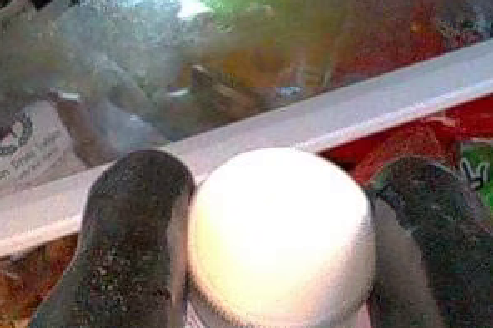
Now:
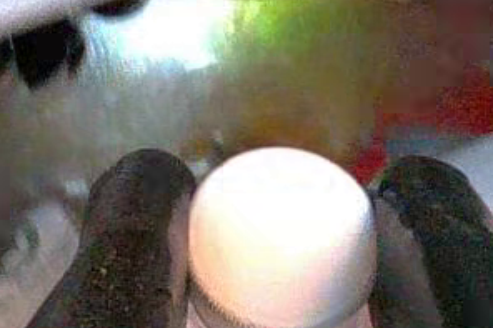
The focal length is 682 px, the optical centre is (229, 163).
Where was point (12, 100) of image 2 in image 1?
[21, 19]
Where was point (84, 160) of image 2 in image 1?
[80, 74]
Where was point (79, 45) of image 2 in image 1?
out of view
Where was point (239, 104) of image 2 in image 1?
[217, 38]
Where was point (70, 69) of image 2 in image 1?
out of view
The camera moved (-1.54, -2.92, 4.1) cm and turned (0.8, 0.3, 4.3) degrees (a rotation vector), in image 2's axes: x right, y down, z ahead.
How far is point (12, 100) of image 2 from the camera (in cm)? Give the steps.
In image 1: (21, 19)
Lens distortion: small
Without the rotation = (21, 19) rotated by (-0.8, -0.3, -4.3) degrees = (8, 45)
Shift in y = 45 − 100 = -55 px
Pixels from centre = 45 − 163 = -118 px
Depth = (focal length × move down − pixels from centre × move ahead) ÷ shift = (682 × (-2.92) − (-118) × 4.1) ÷ (-55) = (-1991.44 − (-483.8)) ÷ (-55) = -1507.64 ÷ (-55) = 27.4 cm
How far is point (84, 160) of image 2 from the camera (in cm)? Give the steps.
In image 1: (80, 74)
Lens distortion: small
Without the rotation = (80, 74) rotated by (-0.8, -0.3, -4.3) degrees = (71, 95)
Shift in y = 95 − 160 = -65 px
Pixels from centre = 95 − 163 = -68 px
Depth = (focal length × move down − pixels from centre × move ahead) ÷ shift = (682 × (-2.92) − (-68) × 4.1) ÷ (-65) = (-1991.44 − (-278.8)) ÷ (-65) = -1712.64 ÷ (-65) = 26.3 cm
